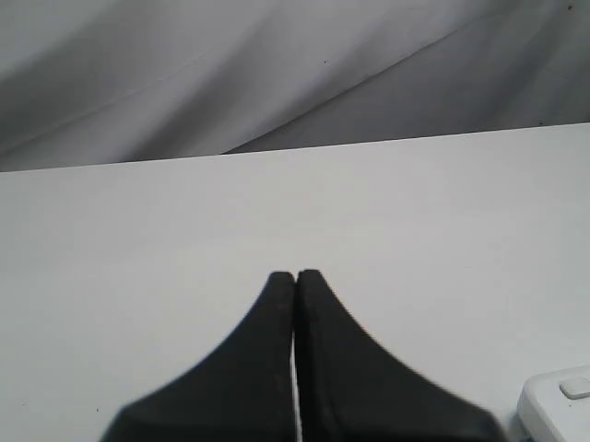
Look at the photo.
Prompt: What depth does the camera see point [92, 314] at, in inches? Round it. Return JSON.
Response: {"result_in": 16}

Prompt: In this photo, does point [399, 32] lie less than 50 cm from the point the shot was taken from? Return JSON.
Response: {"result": false}

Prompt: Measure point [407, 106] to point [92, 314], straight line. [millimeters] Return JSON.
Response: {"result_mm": 824}

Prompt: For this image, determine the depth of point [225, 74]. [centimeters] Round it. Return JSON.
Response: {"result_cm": 92}

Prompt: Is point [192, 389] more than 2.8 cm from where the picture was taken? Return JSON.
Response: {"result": true}

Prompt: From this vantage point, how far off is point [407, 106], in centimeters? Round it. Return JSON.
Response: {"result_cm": 103}

